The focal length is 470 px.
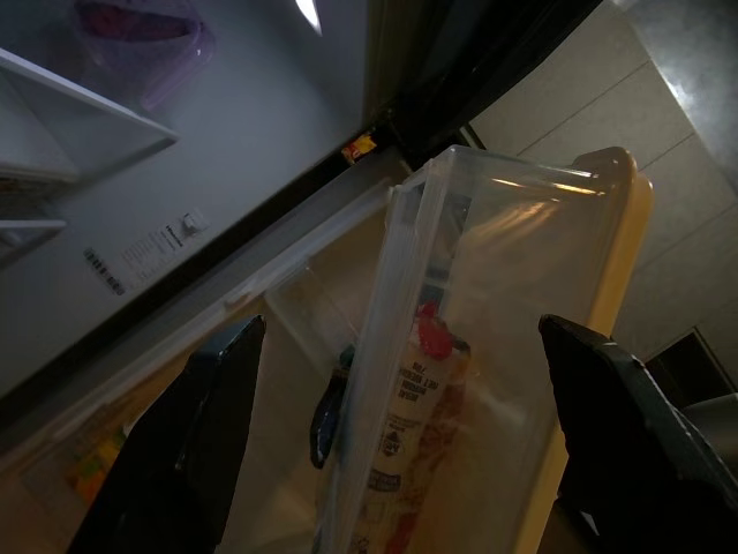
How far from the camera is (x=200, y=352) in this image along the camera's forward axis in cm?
8.5

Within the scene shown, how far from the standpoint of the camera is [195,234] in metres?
0.597

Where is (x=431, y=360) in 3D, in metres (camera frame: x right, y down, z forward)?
(0.021, 0.030, 0.164)

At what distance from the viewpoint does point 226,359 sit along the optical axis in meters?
0.083

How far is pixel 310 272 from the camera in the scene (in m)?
0.584

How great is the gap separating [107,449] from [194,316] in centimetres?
18.9

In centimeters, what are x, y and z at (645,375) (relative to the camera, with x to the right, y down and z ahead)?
(4.7, 1.7, 7.9)

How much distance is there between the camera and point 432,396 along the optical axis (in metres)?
0.169

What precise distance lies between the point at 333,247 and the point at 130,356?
0.303 metres

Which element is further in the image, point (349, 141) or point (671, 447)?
point (349, 141)

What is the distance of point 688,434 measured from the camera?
0.069 m

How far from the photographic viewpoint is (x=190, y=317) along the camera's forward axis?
1.997ft

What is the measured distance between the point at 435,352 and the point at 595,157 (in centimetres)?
8.1

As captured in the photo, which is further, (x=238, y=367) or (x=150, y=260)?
(x=150, y=260)

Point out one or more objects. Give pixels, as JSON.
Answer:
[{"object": "clear bin", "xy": [461, 382]}]

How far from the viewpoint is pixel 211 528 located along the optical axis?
70 mm

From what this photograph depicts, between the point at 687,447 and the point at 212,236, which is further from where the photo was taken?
the point at 212,236

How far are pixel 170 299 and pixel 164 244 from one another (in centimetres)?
7.5
